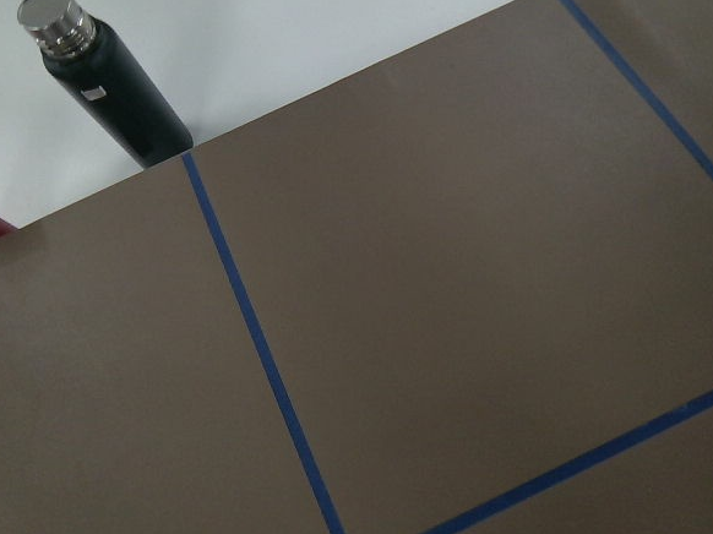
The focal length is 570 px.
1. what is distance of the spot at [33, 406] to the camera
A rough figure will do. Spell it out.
forty-seven centimetres
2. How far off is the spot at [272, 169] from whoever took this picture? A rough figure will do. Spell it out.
fifty-two centimetres
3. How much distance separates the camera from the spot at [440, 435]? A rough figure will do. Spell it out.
forty-three centimetres
